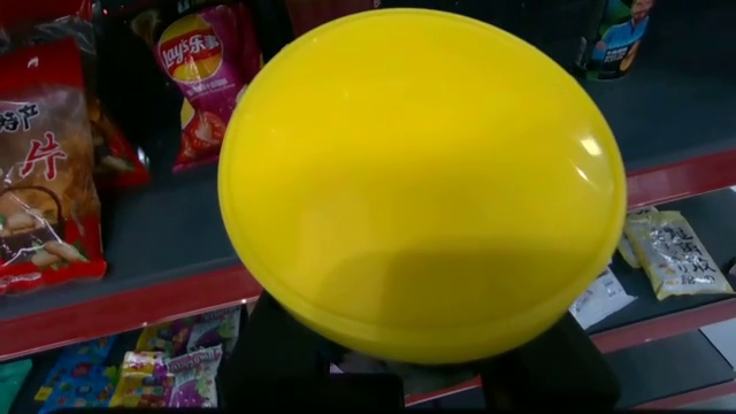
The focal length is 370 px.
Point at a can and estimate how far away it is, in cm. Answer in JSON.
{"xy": [610, 45], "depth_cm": 45.0}
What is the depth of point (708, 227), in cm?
76.9
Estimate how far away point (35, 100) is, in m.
0.389
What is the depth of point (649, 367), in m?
0.993
